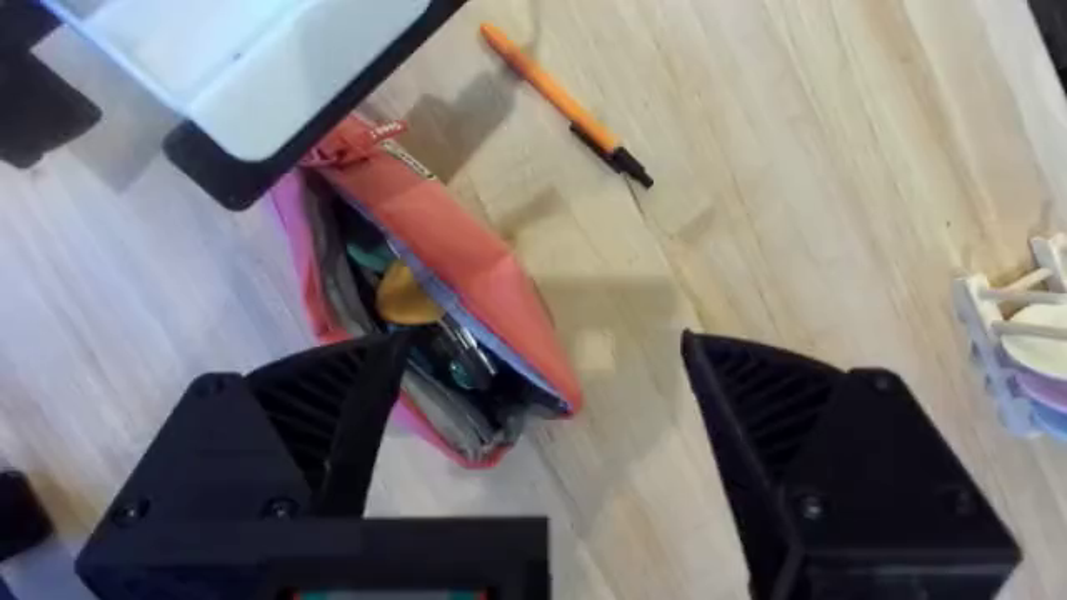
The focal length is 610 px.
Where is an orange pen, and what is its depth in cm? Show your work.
Location: (602, 140)
Endpoints: (480, 28), (650, 185)
Apparent size = √((650 - 480)² + (185 - 28)²) = 231 px
Physical size ≈ 14.5 cm
Depth = focal length × physical size / apparent size = 610 × 14.5 / 231 = 38.3 cm
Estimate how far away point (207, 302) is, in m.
0.37
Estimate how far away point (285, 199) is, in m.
0.30
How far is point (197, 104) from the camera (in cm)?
16.5
